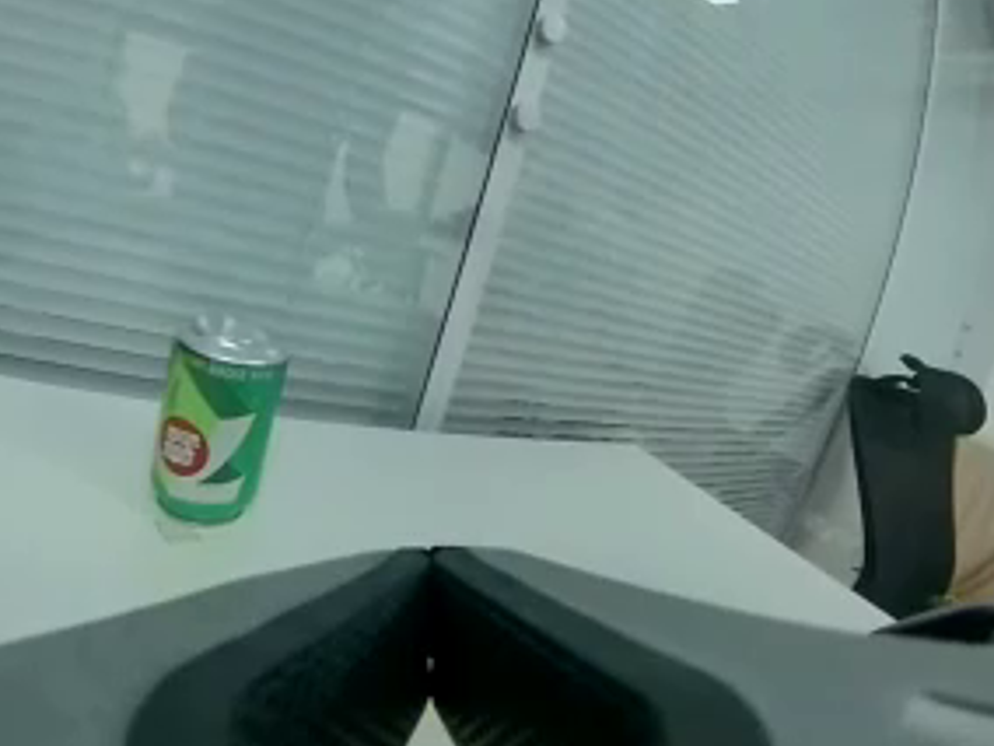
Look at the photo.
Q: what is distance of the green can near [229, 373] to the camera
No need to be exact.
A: 26 centimeters
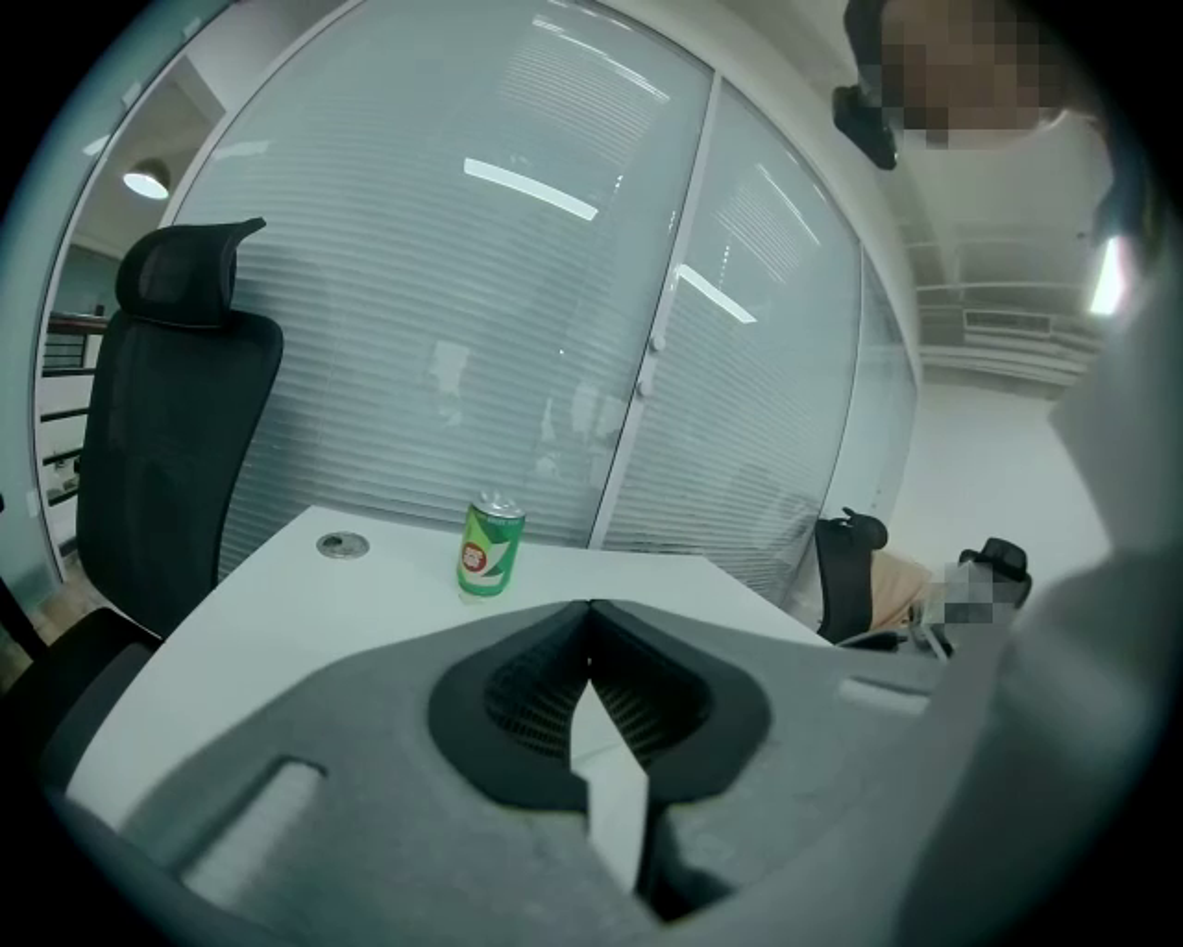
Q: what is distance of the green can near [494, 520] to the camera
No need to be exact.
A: 28 centimeters
